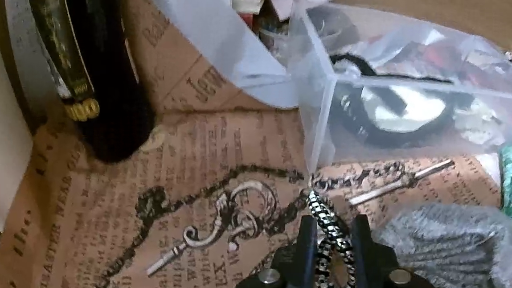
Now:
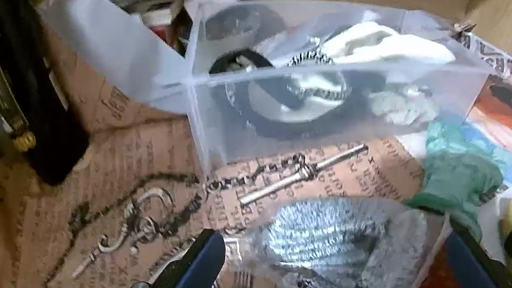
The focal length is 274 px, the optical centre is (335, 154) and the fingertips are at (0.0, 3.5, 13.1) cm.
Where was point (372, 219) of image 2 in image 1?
[493, 224]
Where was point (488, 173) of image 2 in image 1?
out of view
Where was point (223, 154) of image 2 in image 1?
[332, 154]
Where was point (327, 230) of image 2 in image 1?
[457, 232]
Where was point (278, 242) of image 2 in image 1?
[407, 243]
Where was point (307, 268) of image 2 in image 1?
[437, 265]
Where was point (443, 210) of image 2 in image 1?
out of view
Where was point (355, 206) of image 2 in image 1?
[477, 212]
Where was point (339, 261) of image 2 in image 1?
[461, 260]
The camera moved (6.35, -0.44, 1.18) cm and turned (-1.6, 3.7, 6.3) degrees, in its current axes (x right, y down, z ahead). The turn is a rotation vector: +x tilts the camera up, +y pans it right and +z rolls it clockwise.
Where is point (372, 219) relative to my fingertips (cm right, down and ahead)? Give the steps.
Match in image 1: (493, 224)
Lens distortion: too large to triangulate
Depth ≈ 12.5 cm
Right of the camera = (x − centre x) × depth ÷ focal length = (372 − 335) × 12.5 ÷ 274 = 1.7 cm
Down from the camera = (y − centre y) × depth ÷ focal length = (219 − 154) × 12.5 ÷ 274 = 3.0 cm
From the fingertips = (right, down, depth) − fingertips = (1.7, 3.0, 12.5) − (0.0, 3.5, 13.1) = (1.7, -0.5, -0.6) cm
Would the fingertips close on that exact spot? yes
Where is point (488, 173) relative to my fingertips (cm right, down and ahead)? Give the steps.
Match in image 1: out of view, so can't triangulate
Depth ≈ 17.8 cm
Right of the camera ≈ 11.2 cm
Down from the camera ≈ 1.4 cm
From the fingertips = (right, down, depth) − fingertips = (11.2, 1.4, 17.8) − (0.0, 3.5, 13.1) = (11.2, -2.1, 4.7) cm
Would the fingertips close on that exact spot? no
